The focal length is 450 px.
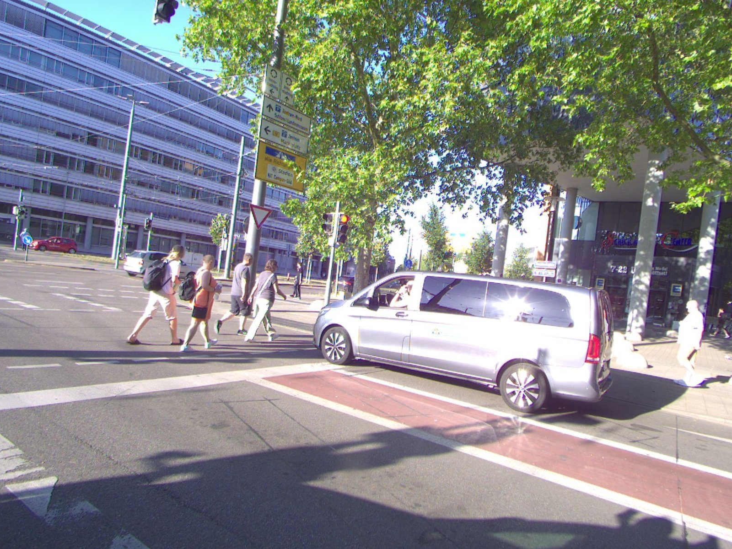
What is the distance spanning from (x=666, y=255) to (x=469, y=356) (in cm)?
3510

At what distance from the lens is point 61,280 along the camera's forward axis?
59.2 ft

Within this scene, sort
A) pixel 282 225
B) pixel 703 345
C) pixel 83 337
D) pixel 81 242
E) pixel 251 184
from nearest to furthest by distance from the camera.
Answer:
pixel 83 337, pixel 703 345, pixel 81 242, pixel 251 184, pixel 282 225

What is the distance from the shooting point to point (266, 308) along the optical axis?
31.6 ft

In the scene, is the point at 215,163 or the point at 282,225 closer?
the point at 215,163

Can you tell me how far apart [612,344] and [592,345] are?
0.82 meters

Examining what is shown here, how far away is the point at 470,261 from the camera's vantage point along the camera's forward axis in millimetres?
45843

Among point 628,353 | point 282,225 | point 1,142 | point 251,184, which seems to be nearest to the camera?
point 628,353

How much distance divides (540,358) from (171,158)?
66.5m

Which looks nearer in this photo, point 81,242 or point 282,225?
point 81,242

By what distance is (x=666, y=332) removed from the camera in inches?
950

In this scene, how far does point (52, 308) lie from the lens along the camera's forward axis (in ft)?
35.7

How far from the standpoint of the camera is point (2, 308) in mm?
9916

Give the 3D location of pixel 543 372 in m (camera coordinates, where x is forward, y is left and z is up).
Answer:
(6.37, -2.58, -1.37)

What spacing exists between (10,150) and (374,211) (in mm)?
52298

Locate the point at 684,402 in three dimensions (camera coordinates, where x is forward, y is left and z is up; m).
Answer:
(7.98, -5.92, -2.28)

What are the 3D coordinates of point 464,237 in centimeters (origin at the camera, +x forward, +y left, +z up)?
(4878, -1079, 384)

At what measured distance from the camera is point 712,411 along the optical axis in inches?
293

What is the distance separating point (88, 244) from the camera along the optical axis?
2245 inches

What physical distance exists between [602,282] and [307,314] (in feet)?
88.6

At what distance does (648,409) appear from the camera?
288 inches

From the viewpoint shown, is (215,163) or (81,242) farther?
(215,163)

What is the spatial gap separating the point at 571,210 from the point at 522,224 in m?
17.4
